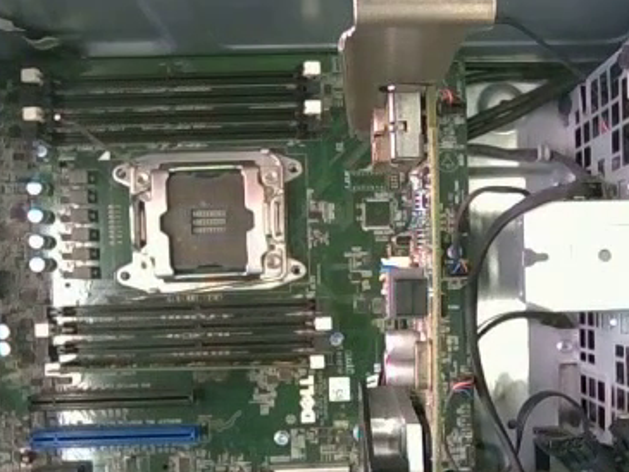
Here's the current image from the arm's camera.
[request] Depth reading at the spot at <71, 455>? Give it in metres. Tell me briefly.
[reply] The spot at <71, 455> sits about 0.374 m away.
[request] The green motherboard at <217, 335> — depth? Give it in metres. Tell me briefly.
[reply] 0.374 m.
[request] From where this photo was taken, how far away is the spot at <38, 211>? Give it in metres. Tell me briefly.
[reply] 0.379 m.
[request] Given the spot at <547, 109> and the spot at <312, 2>, return the one closer to the camera. Tell me briefly.
[reply] The spot at <312, 2>, I think.
[request] Can you tell how far the spot at <33, 304> is from the camera? Give it in metres. Tell me briefly.
[reply] Approximately 0.383 m.
[request] Need depth of the spot at <140, 393> from the camera. Give it in metres. Tell me briefly.
[reply] Close to 0.374 m.
